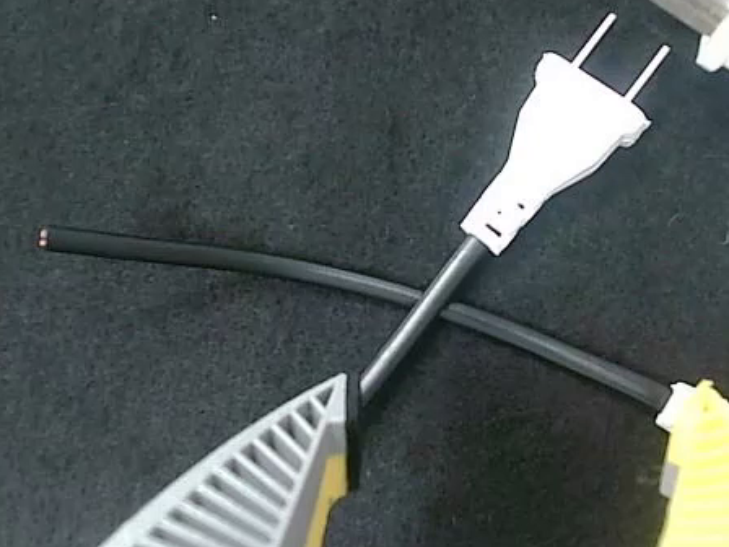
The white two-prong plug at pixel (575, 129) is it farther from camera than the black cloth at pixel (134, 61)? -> No.
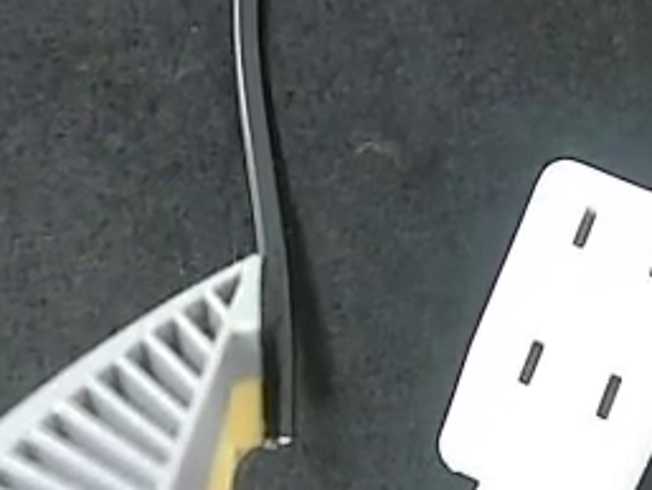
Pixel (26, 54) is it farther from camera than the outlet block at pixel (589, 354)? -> Yes.
